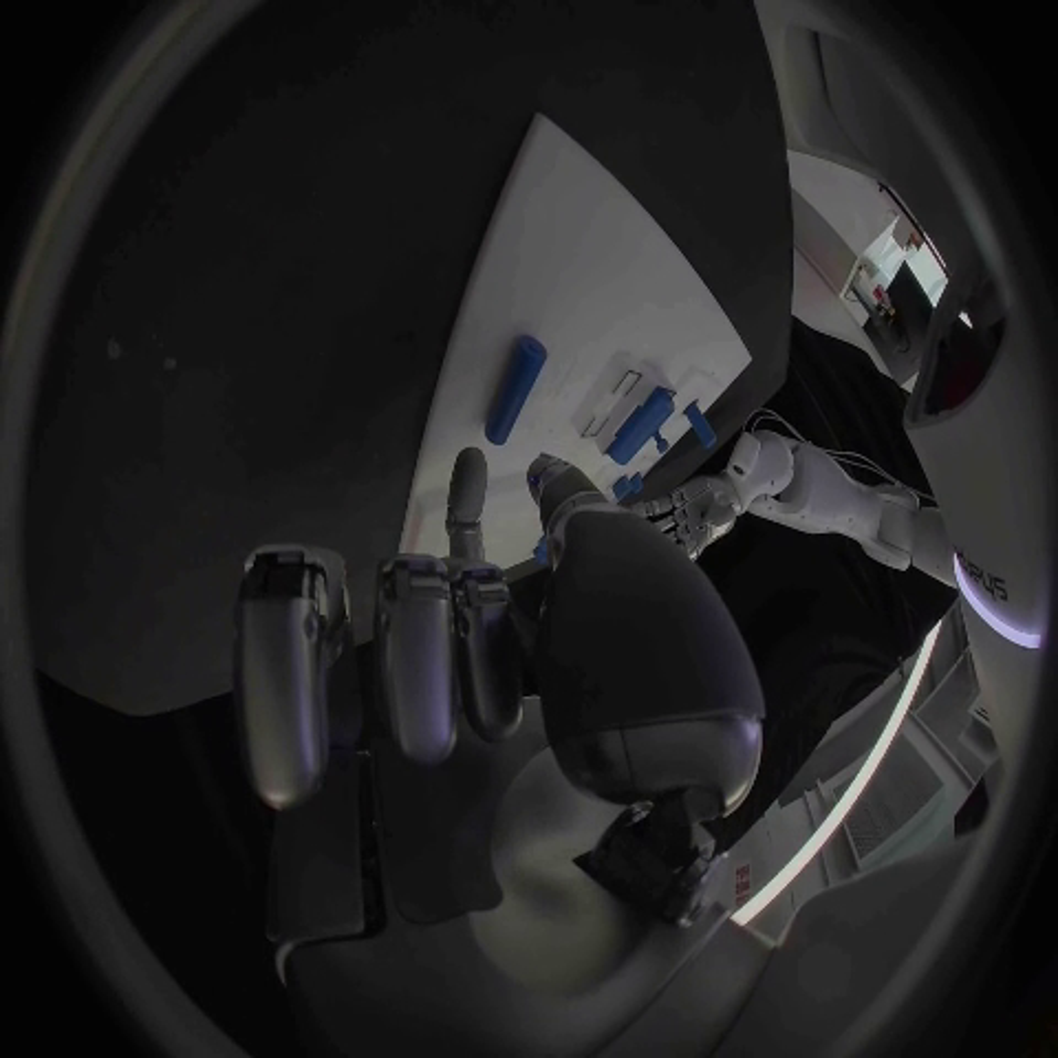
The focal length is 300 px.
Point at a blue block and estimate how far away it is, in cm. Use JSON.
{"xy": [527, 362], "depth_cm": 12.5}
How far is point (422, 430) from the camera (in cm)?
14.8
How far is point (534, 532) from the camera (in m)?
0.387
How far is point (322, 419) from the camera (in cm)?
10.9
